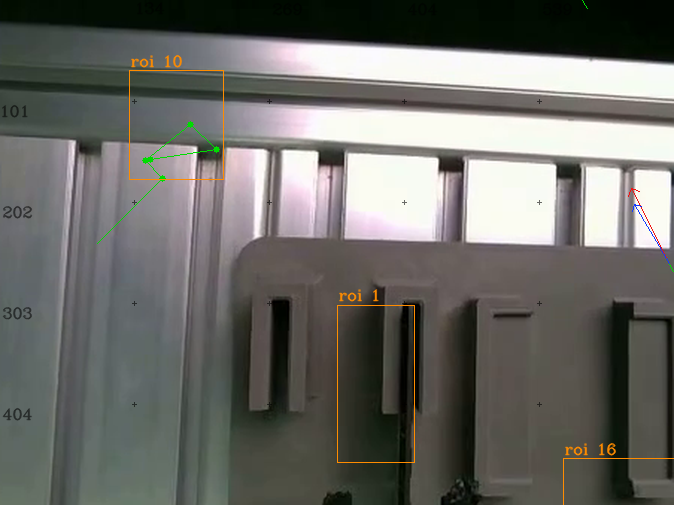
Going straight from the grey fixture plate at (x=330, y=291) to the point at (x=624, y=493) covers 11.1 cm.
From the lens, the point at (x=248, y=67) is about 19.6 cm away.
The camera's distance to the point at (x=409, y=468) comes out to 17.7 cm.
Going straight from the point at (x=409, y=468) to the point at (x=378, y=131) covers 10.7 cm.
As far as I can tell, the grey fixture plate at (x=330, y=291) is 18.5 cm from the camera.
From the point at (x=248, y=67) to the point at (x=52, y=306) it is 9.9 cm.
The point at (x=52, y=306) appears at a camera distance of 19.0 cm.
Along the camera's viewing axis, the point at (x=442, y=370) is 18.2 cm out.
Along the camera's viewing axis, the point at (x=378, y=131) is 19.6 cm out.
